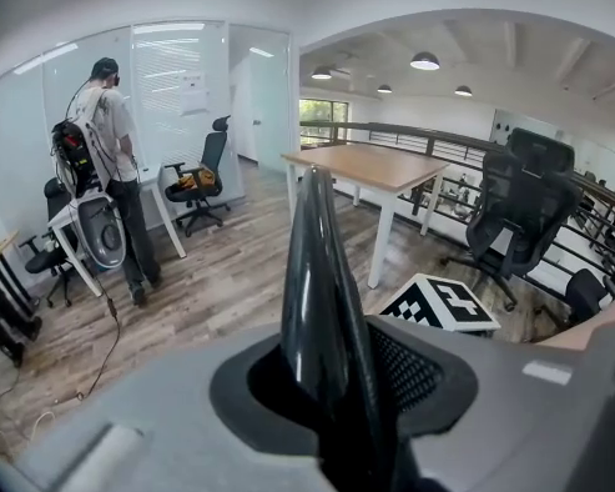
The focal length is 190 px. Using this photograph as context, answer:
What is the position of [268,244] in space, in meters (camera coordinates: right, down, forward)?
(-0.366, -0.015, 1.799)

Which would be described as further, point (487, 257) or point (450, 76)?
point (450, 76)

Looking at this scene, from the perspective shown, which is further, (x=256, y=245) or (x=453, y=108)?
(x=453, y=108)

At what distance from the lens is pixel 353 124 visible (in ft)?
6.670

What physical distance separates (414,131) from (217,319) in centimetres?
231.6

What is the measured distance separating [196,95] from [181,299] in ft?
7.365

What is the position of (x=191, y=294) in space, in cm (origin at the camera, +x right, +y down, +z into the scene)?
(-88.9, 37.6, 137.0)

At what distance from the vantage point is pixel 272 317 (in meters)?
1.191

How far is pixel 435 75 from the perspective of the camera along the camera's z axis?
3.729 m

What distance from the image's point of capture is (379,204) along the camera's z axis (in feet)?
7.110

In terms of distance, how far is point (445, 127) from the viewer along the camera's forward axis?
4.758 metres

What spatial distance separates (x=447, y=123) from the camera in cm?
463.8

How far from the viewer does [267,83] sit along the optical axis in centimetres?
243.5

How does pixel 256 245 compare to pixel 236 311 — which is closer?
pixel 236 311

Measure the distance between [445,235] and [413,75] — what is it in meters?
6.488

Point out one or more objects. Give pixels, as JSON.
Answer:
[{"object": "glossy black panel", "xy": [316, 284]}]

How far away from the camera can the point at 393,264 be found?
1.440 metres

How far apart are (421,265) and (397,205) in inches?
36.93
